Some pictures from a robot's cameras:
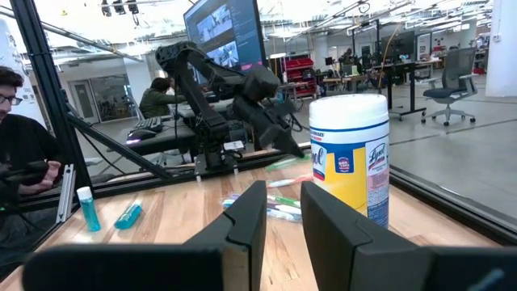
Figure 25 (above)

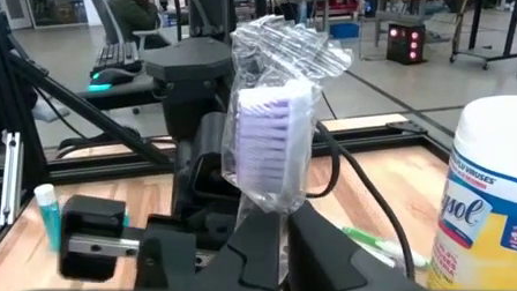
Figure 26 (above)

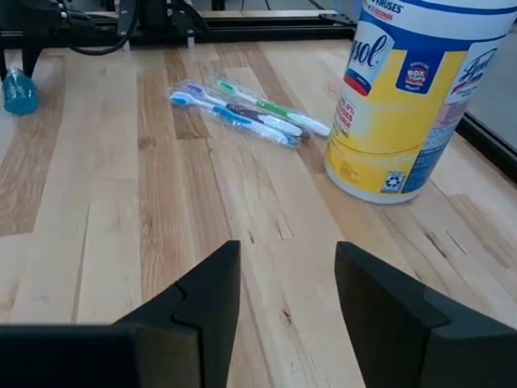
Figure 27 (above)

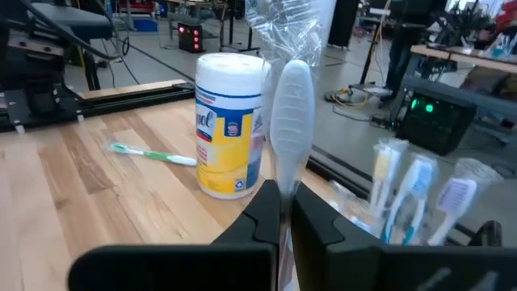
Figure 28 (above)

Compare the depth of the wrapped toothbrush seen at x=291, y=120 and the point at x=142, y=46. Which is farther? The point at x=142, y=46 is farther.
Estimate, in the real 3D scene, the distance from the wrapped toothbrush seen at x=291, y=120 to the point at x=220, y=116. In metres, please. About 0.27 m apart.
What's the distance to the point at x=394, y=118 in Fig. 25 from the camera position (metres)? Close to 4.80 m.
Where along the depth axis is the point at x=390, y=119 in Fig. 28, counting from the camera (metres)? Looks like 2.98 m.
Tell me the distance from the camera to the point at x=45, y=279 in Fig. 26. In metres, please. About 0.44 m.
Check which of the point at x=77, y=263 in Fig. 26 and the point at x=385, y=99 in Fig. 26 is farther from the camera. The farther one is the point at x=385, y=99 in Fig. 26.
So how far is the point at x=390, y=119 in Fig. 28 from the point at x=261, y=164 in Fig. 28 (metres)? Just about 2.88 m.
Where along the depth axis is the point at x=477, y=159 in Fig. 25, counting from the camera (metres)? Somewhere near 2.72 m.
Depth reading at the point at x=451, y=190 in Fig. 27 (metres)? Roughly 0.37 m.
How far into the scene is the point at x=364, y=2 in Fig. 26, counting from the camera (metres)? Roughly 6.07 m from the viewpoint.
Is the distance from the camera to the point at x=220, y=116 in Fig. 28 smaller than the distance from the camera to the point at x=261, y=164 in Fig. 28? Yes
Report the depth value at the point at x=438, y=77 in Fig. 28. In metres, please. It's 3.00 m away.
